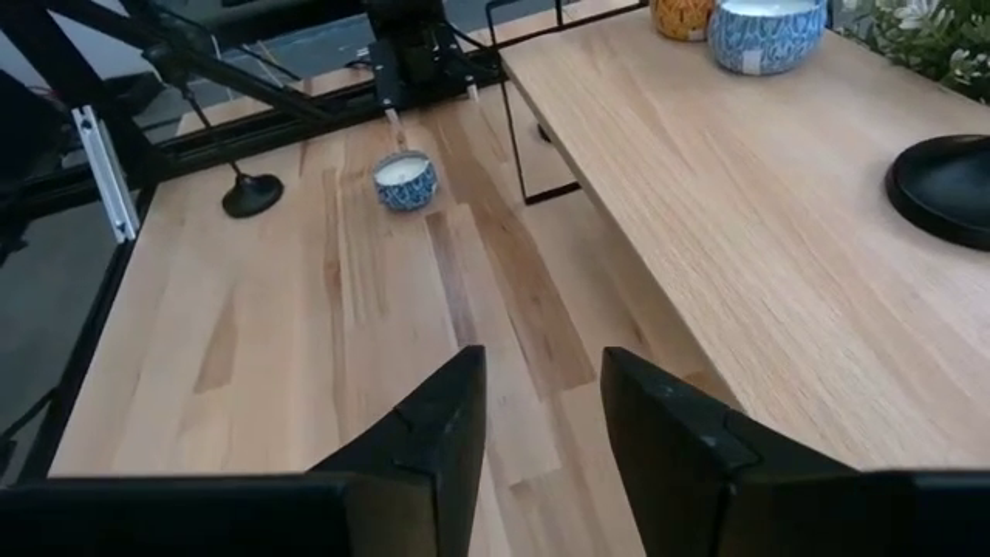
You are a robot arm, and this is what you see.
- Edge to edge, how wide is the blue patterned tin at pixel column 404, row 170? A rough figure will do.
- 59 mm
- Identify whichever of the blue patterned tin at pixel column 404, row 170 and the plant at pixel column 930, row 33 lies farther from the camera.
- the blue patterned tin
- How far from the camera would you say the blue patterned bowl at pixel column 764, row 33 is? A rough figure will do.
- 274 mm
